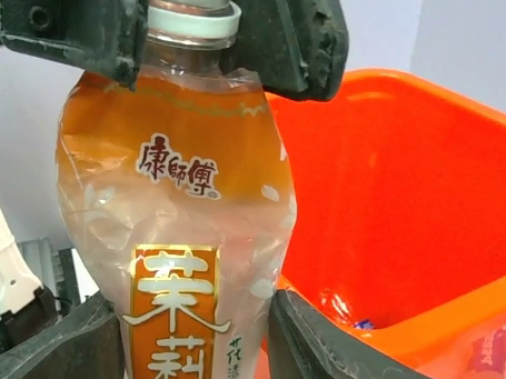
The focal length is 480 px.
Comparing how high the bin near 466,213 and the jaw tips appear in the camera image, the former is higher.
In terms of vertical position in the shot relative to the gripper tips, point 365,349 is further down.
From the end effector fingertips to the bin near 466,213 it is 40 cm.
